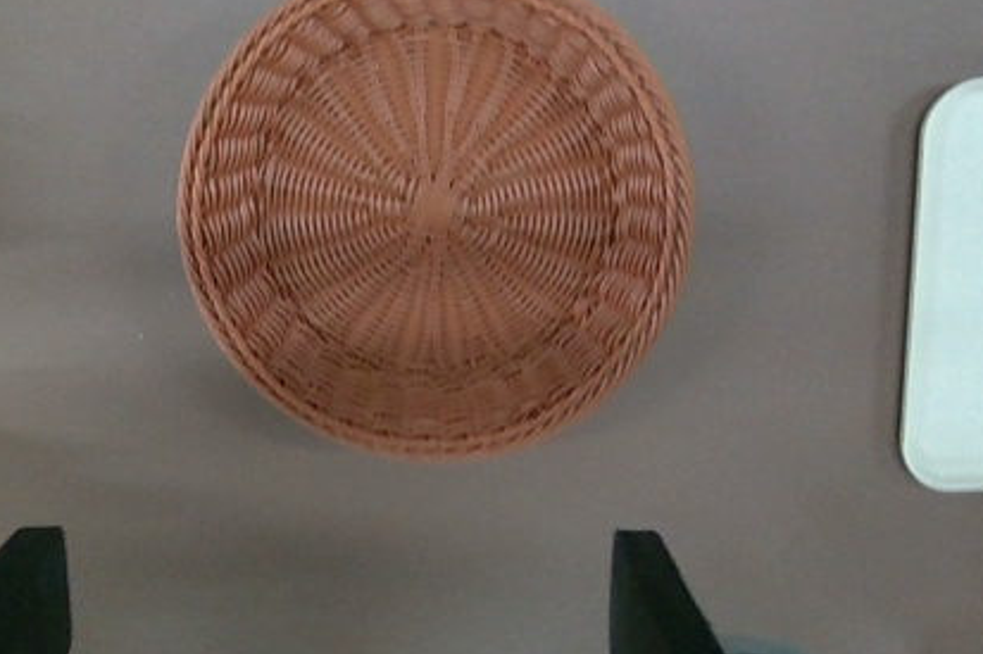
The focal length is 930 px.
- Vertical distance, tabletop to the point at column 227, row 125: 48 mm
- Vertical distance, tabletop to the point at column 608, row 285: 26 mm
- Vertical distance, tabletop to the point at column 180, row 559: 0 mm
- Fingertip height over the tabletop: 424 mm
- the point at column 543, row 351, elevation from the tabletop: 23 mm
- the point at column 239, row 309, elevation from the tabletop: 41 mm
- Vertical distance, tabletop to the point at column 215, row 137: 53 mm
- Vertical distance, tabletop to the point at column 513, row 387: 33 mm
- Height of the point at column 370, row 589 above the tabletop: 0 mm
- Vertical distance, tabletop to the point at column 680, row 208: 60 mm
